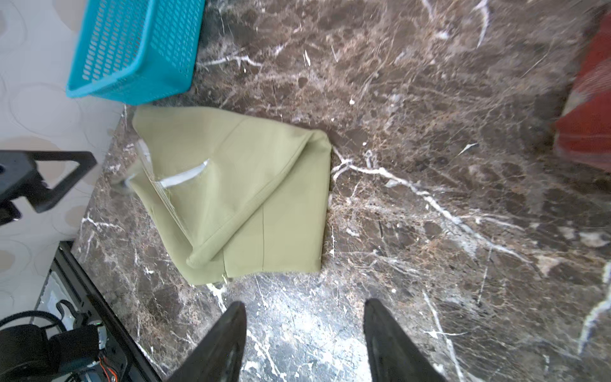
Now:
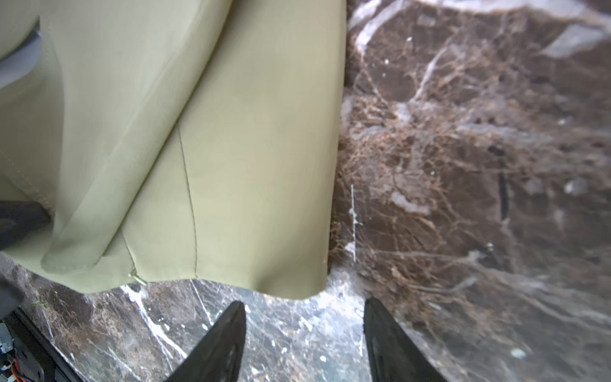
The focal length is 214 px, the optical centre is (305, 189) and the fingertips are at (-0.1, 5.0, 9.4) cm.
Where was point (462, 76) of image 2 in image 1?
[365, 190]
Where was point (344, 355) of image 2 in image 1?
[329, 306]
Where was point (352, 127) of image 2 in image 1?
[332, 204]
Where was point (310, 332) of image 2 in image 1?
[314, 296]
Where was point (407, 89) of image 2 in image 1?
[349, 193]
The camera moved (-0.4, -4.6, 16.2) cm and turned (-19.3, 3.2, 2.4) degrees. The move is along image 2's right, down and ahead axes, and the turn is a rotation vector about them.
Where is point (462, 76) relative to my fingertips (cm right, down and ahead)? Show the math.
Match in image 1: (365, 190)
Lens distortion: small
With the camera's turn undone = (365, 190) rotated by (19.3, -3.2, -2.4) degrees = (354, 113)
Parallax in x = 354 - 462 = -108 px
Pixels from centre = 354 - 305 = 49 px
Depth = (focal length × move right - pixels from centre × move ahead) / parallax = (214 × (-0.4) - 49 × 16.2) / (-108) = (-85.6 - 793.8) / (-108) = -879.4 / (-108) = 8.1 cm
Right of the camera ≈ 6.0 cm
Down from the camera ≈ -4.0 cm
From the fingertips = (right, down, depth) - fingertips = (6.0, -4.0, 8.1) - (-0.1, 5.0, 9.4) = (6.1, -9.0, -1.3) cm
Between the fingers? no
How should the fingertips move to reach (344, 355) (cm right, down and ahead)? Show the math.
Match in image 1: (329, 306)
Lens distortion: small
With the camera's turn undone = (329, 306) rotated by (19.3, -3.2, -2.4) degrees = (318, 223)
Parallax in y = 223 - 355 = -132 px
Pixels from centre = 223 - 189 = 34 px
Depth = (focal length × move down - pixels from centre × move ahead) / parallax = (214 × (-4.6) - 34 × 16.2) / (-132) = (-984.4 - 550.8) / (-132) = -1535.2 / (-132) = 11.6 cm
Right of the camera ≈ 2.1 cm
Down from the camera ≈ 8.4 cm
From the fingertips = (right, down, depth) - fingertips = (2.1, 8.4, 11.6) - (-0.1, 5.0, 9.4) = (2.2, 3.4, 2.2) cm
Between the fingers? no
